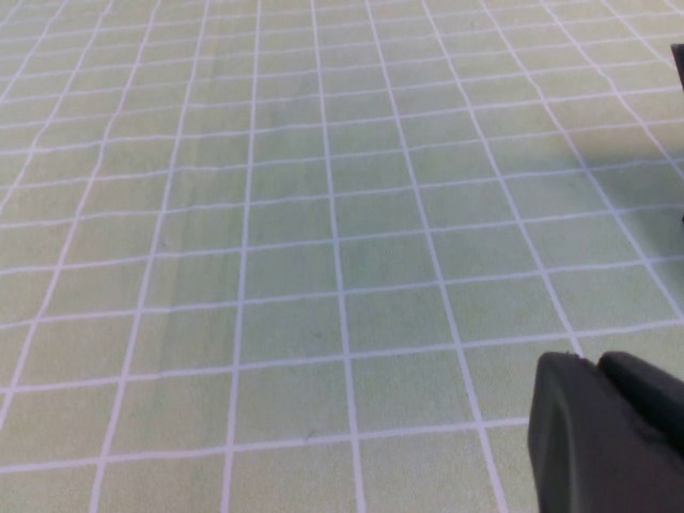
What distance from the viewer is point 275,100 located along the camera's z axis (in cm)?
47.2

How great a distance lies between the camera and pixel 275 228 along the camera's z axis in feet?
1.17

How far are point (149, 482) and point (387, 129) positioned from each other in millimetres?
272

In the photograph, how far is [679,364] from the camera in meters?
0.27

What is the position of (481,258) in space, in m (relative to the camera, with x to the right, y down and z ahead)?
(0.072, -0.004, 0.325)

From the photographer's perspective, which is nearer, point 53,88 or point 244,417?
point 244,417

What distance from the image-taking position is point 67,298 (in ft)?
1.07

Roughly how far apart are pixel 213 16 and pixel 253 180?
0.28 m

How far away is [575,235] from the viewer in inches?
13.12

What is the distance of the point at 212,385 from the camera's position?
0.28 m

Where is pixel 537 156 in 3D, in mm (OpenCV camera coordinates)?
(120, -66, 391)

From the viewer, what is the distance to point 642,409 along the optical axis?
9.1 cm

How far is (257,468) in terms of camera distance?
24.6 centimetres

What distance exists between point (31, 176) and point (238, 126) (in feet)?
0.45

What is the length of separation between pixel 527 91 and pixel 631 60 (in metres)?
0.09

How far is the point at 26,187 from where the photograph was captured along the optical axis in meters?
0.41

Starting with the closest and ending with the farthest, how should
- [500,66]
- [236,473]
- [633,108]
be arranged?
[236,473]
[633,108]
[500,66]

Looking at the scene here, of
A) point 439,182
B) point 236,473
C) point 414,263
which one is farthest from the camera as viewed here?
point 439,182

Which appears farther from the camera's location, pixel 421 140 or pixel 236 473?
pixel 421 140

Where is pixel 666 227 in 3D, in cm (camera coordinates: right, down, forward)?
(16.7, -1.9, 33.2)

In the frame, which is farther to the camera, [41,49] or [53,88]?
[41,49]

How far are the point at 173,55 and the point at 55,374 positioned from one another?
1.112 feet

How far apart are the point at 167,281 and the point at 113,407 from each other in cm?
7.7
